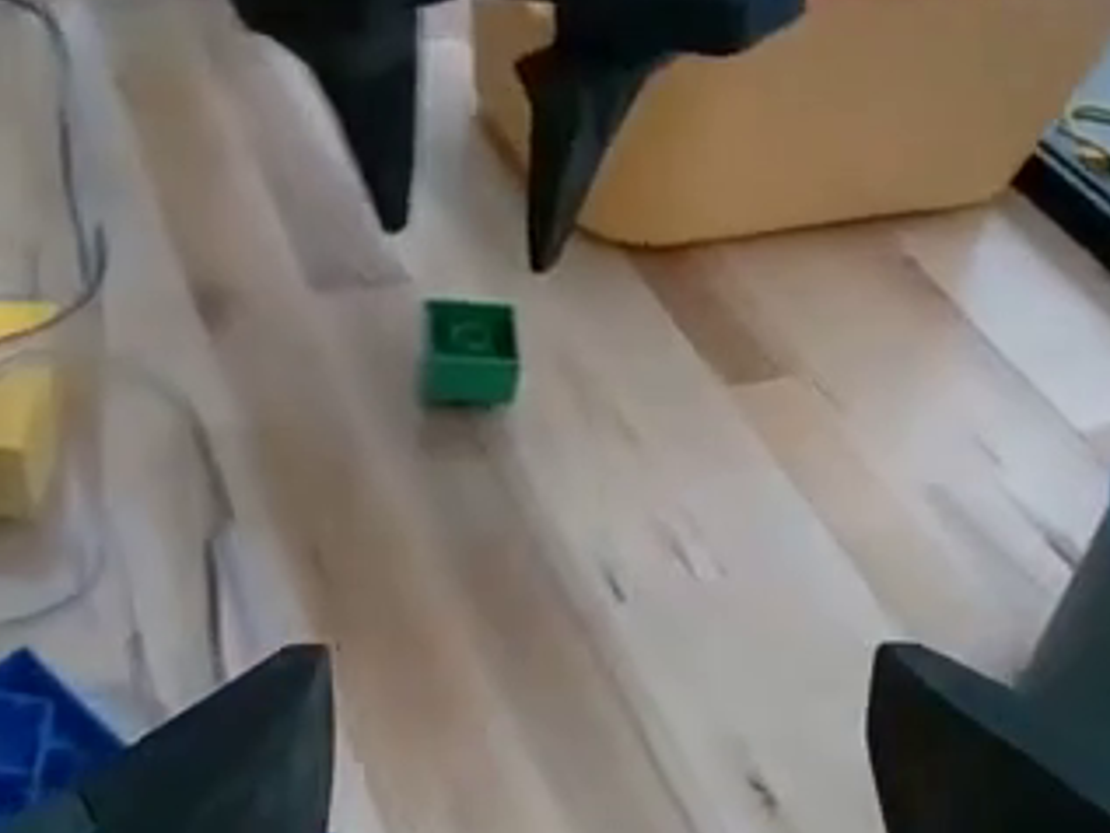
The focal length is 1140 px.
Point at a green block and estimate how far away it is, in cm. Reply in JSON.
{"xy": [470, 362], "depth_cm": 37.5}
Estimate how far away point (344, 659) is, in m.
0.314
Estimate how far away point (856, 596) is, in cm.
35.6
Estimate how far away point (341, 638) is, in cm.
32.0
